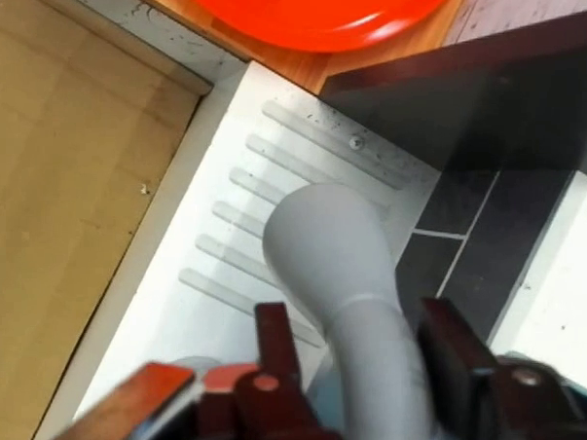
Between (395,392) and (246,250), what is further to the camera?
(246,250)

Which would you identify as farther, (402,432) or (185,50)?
(185,50)

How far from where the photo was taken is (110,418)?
11.1 centimetres

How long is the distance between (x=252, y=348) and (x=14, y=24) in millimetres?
222

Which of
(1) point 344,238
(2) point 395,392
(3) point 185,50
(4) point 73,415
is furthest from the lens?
(3) point 185,50

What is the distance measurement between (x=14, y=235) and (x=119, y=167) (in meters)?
0.07

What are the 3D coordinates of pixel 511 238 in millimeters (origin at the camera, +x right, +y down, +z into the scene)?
(90, 8, 305)

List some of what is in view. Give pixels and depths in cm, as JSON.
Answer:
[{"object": "spout", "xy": [332, 246], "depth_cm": 19.2}]

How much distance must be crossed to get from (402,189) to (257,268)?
0.09 m

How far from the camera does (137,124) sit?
429mm

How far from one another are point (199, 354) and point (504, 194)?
0.16 m

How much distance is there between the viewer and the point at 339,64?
360mm

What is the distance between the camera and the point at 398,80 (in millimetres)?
288

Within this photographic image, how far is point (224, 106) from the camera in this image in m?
0.36

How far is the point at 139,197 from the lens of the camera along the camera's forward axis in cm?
43.3

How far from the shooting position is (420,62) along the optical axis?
0.28m

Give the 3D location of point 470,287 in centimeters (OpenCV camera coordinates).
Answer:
(7.6, 2.9, 31.2)

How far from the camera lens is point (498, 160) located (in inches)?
12.71
